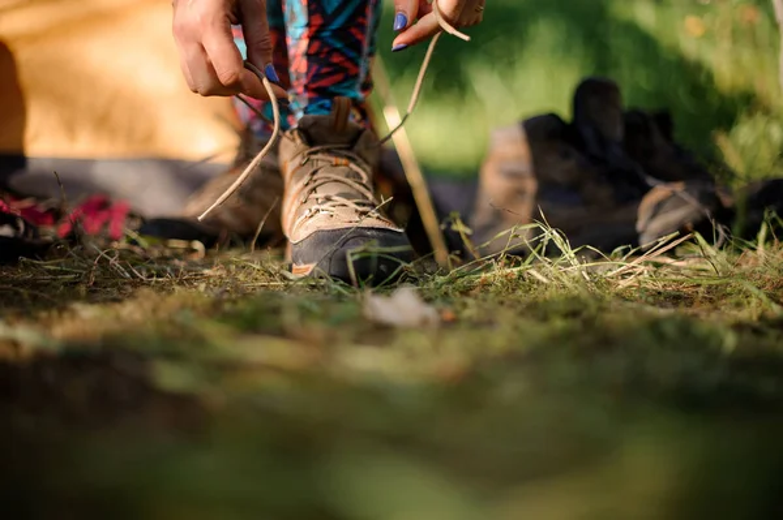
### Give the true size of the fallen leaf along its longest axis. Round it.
5cm.

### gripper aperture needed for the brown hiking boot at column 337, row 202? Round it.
8cm.

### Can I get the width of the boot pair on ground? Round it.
26cm.

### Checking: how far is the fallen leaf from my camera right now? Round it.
72cm.

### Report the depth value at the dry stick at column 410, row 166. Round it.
128cm.

